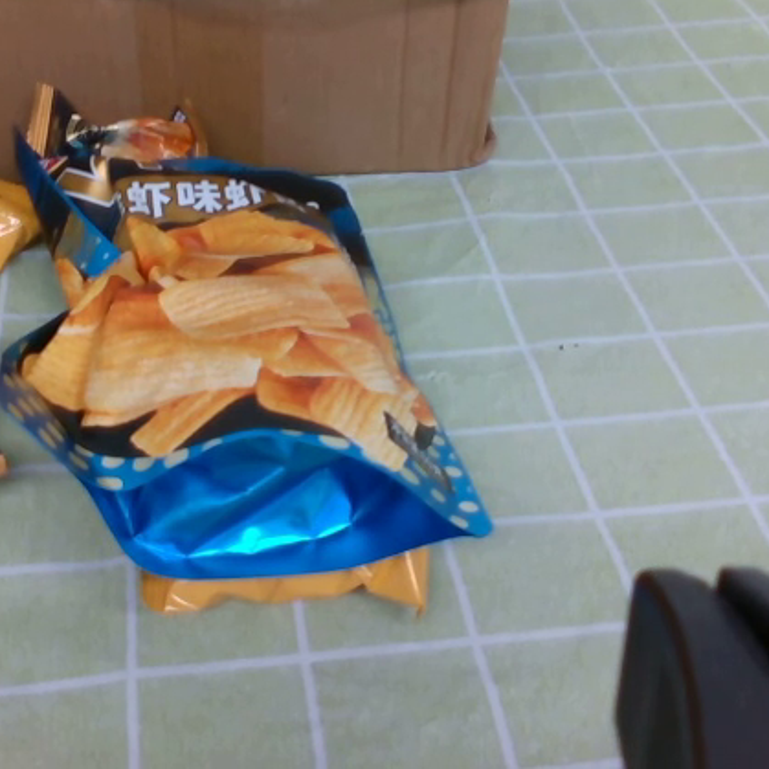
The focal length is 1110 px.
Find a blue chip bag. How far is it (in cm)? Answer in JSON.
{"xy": [221, 388], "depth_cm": 28.9}
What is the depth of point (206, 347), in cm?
30.1
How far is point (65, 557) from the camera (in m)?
0.342
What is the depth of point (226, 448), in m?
0.286
